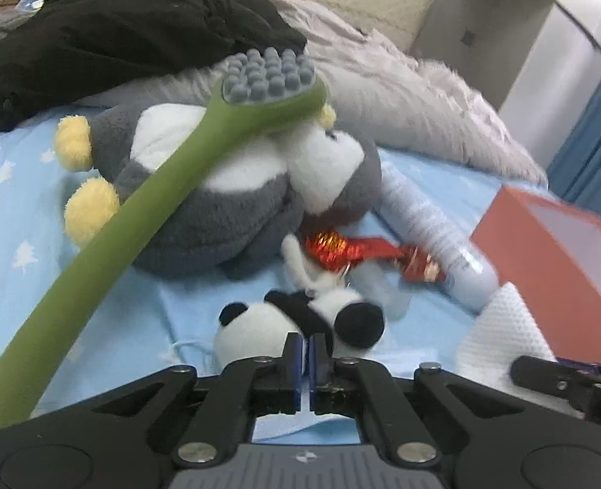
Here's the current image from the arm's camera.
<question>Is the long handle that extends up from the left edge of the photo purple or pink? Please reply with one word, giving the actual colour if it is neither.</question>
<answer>Green</answer>
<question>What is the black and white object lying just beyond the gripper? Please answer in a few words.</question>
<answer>A panda plush toy</answer>
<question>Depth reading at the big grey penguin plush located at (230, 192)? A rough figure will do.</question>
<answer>The image puts the big grey penguin plush located at (230, 192) at a depth of 0.27m.</answer>
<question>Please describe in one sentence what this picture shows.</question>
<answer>A black robotic gripper faces a light blue bed cluttered with a large grey and white plush toy, a smaller panda plush, a long green tool with a knobbed grey head, a shiny red wrapper and other items.</answer>
